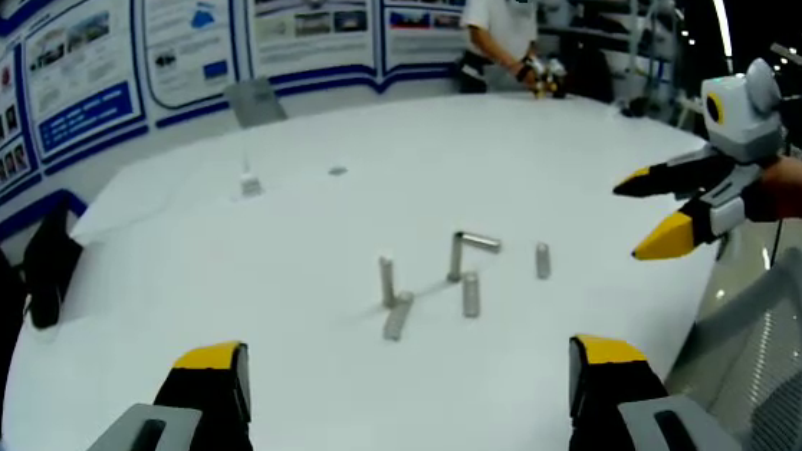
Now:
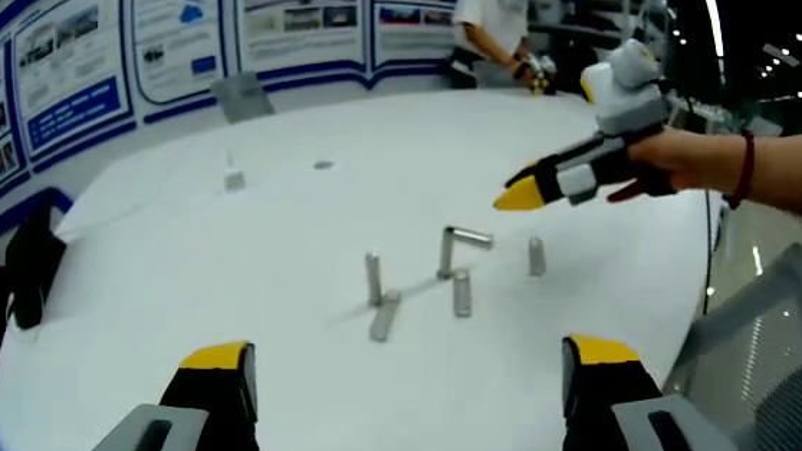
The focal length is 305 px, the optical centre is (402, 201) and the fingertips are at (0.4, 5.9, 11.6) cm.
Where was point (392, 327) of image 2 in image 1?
[405, 327]
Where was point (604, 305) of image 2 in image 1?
[609, 305]
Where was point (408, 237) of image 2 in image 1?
[419, 242]
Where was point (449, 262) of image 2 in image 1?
[458, 265]
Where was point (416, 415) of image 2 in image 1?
[426, 410]
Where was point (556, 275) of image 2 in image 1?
[563, 277]
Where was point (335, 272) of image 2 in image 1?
[349, 275]
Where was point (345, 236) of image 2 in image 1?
[358, 241]
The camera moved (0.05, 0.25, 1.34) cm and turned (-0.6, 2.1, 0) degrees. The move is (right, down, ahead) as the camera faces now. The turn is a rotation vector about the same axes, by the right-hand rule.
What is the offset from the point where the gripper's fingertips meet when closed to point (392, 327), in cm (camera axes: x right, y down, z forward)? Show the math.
Match in image 1: (405, 327)
Lens distortion: small
Without the rotation = (405, 327) rotated by (0.6, -2.1, 0) degrees = (394, 323)
Parallax in y = 323 - 327 = -4 px, too small to triangulate
Estimated depth ~ 25.3 cm
Right of the camera ~ -0.9 cm
Down from the camera ~ 11.1 cm
From the fingertips = (right, down, depth) - fingertips = (-0.9, 11.1, 25.3) - (0.4, 5.9, 11.6) = (-1.3, 5.2, 13.7) cm
Would the fingertips close on that exact spot? no
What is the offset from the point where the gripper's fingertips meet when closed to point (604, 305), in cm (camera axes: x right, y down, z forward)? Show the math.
Match in image 1: (609, 305)
Lens distortion: too large to triangulate
Estimated depth ~ 25.3 cm
Right of the camera ~ 20.9 cm
Down from the camera ~ 10.8 cm
From the fingertips = (right, down, depth) - fingertips = (20.9, 10.8, 25.3) - (0.4, 5.9, 11.6) = (20.5, 4.9, 13.7) cm
Would the fingertips close on that exact spot? no
